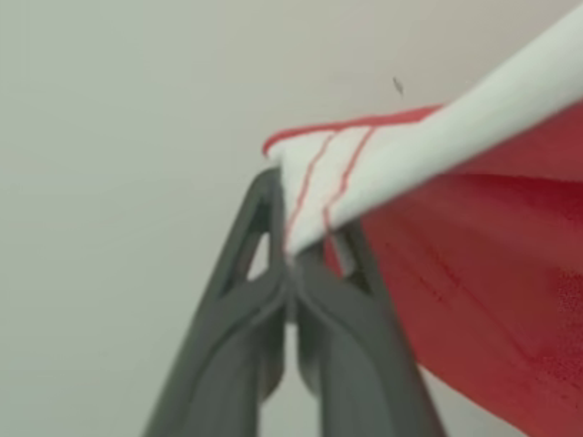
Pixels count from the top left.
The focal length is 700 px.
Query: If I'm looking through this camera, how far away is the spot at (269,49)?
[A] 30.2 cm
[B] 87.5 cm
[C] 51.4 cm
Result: [A]
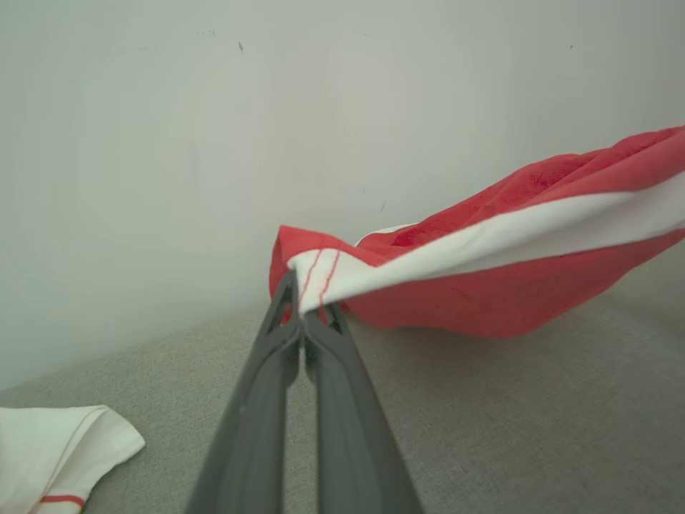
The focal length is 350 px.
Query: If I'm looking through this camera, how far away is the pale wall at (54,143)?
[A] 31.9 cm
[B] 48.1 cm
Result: [A]
